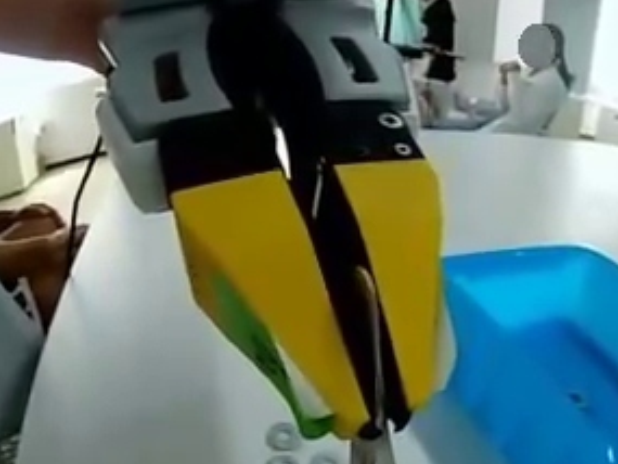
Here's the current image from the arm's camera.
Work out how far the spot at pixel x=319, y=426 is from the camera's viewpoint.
7.0 cm.

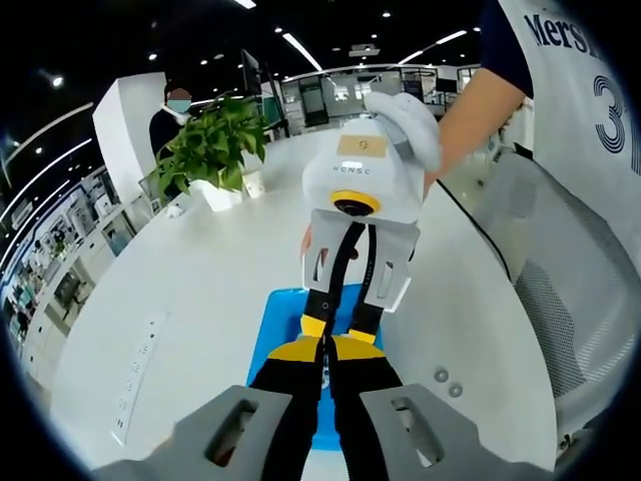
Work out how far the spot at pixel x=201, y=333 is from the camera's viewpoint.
26.2 cm.

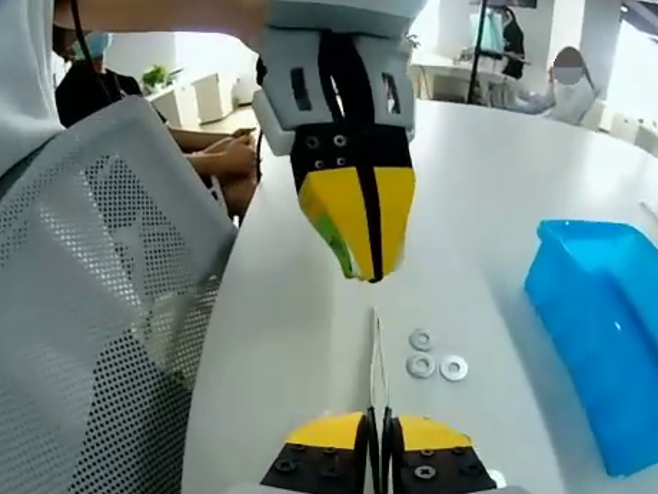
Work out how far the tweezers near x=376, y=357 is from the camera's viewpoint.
15.8 cm.

